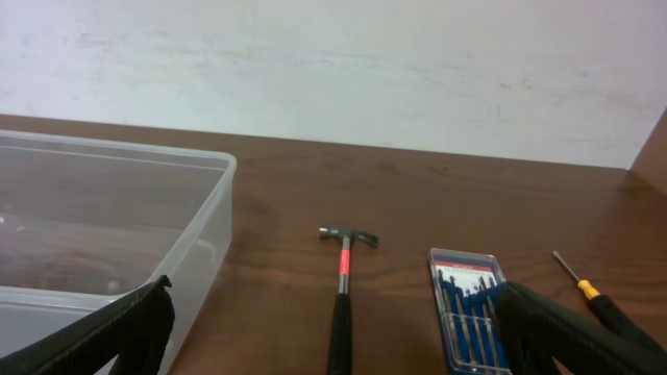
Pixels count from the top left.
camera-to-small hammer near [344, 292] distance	0.320 m
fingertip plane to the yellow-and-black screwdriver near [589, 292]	0.188 m
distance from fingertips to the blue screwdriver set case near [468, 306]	0.264 m
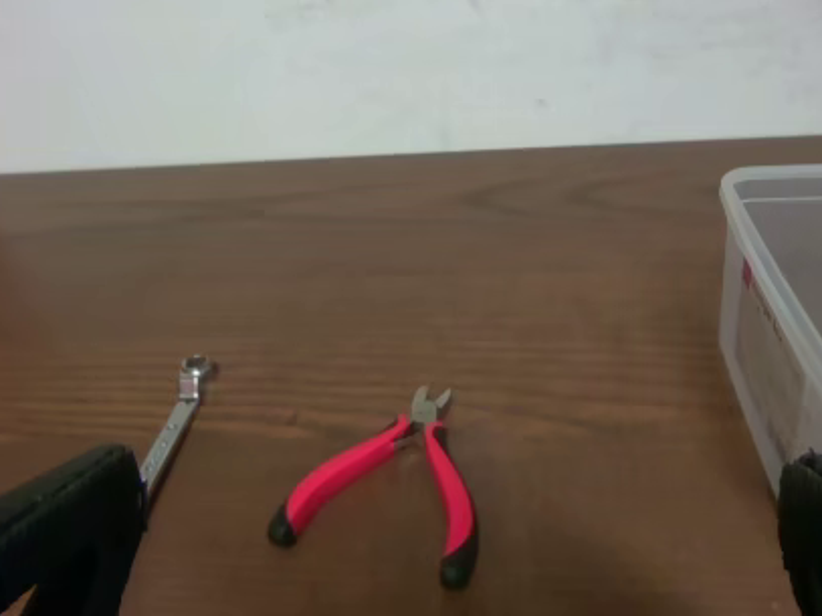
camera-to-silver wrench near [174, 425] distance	0.330 m
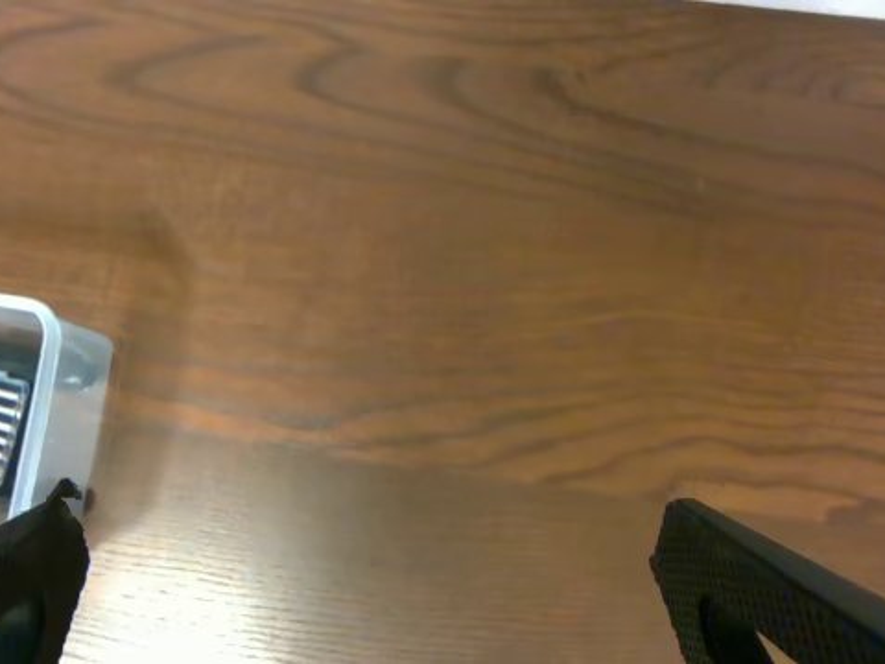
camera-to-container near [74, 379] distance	0.394 m
